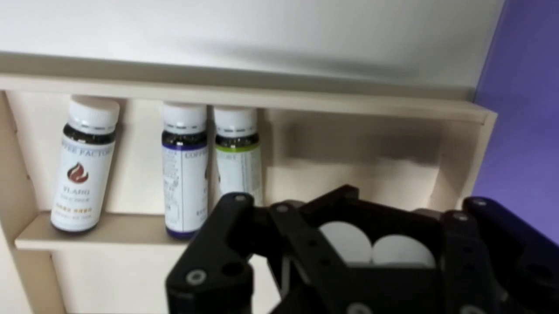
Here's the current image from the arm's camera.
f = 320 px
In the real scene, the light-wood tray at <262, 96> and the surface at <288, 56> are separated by 38 mm, point to point.
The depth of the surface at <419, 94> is 185 mm.
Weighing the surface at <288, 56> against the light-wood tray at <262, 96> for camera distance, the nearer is the light-wood tray at <262, 96>.
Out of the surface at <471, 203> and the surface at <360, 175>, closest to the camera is the surface at <471, 203>.
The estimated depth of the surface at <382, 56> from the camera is 176 mm.
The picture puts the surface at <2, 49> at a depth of 164 mm.
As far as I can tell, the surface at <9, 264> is 188 mm from the camera.
